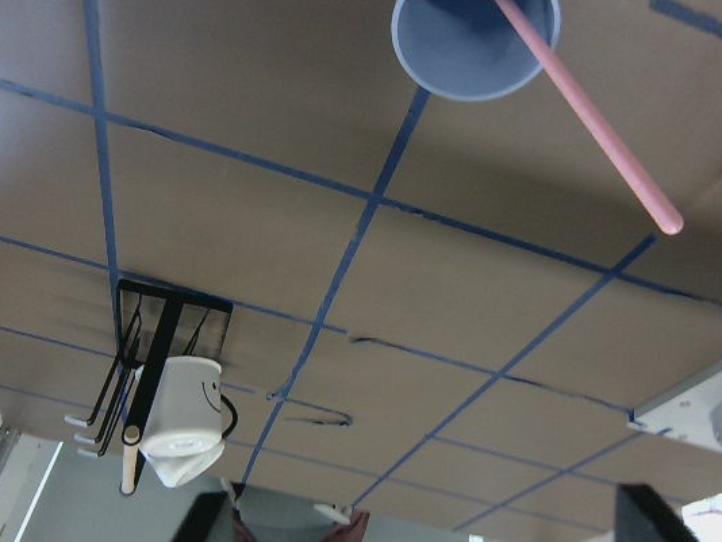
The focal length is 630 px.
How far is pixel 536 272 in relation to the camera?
607 mm

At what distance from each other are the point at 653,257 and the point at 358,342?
351mm

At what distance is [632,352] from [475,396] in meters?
0.23

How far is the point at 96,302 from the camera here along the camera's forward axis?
2.552 feet

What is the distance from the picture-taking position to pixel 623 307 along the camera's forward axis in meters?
0.63

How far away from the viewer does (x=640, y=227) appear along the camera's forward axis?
1.758ft

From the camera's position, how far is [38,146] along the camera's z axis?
56.2 cm

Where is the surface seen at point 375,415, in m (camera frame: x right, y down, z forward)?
(0.021, 0.217, 0.940)

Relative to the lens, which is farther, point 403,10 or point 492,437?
point 492,437

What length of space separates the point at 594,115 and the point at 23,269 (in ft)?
2.25

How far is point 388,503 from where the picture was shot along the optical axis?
128.3 cm

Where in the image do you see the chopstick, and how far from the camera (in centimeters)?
[573, 91], 27.5 centimeters

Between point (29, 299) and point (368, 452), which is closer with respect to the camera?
point (29, 299)

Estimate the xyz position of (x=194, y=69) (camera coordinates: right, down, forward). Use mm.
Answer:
(-124, -149, 469)

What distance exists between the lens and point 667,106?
0.43m

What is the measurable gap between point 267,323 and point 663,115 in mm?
491

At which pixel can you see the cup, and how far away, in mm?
(475, 25), 341 mm

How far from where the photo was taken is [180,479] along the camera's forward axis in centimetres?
76.7

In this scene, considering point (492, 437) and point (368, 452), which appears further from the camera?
point (368, 452)
